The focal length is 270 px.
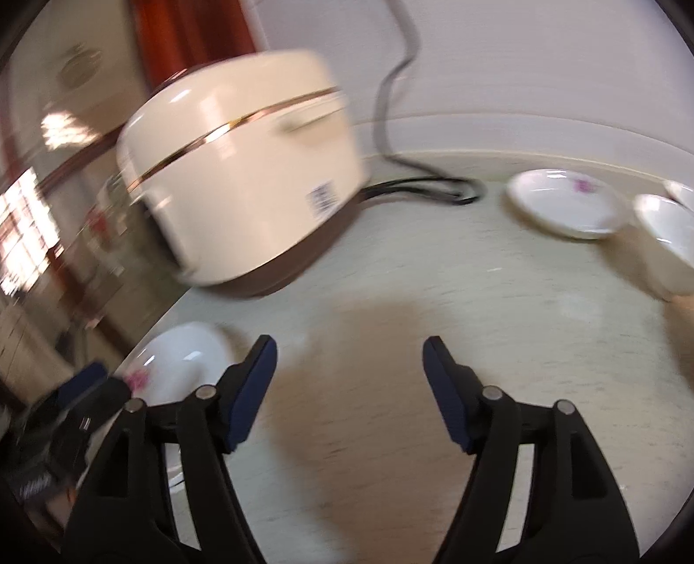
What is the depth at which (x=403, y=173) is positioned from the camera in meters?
0.396

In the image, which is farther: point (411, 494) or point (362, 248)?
point (362, 248)

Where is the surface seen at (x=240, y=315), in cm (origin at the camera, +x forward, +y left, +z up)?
(26.4, 11.0, -3.5)

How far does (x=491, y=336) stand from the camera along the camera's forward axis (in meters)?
0.161

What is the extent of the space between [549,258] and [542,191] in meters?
0.138

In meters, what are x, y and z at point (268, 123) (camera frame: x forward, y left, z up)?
(0.188, 0.064, 0.129)

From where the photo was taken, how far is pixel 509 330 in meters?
0.158

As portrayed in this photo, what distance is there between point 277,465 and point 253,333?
12.7cm

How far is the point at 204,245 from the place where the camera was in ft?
0.664

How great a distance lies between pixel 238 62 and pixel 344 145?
0.150 metres

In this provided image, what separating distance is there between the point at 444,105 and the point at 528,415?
0.386 m

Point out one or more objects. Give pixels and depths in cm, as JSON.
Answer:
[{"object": "counter", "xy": [478, 313], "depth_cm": 17.9}]

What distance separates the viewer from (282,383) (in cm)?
18.9

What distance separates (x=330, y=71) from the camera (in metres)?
0.334

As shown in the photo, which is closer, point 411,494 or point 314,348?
point 411,494

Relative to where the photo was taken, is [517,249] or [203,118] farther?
[517,249]

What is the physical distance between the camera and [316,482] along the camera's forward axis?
12.5 cm

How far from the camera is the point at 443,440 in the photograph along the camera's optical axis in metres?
0.124
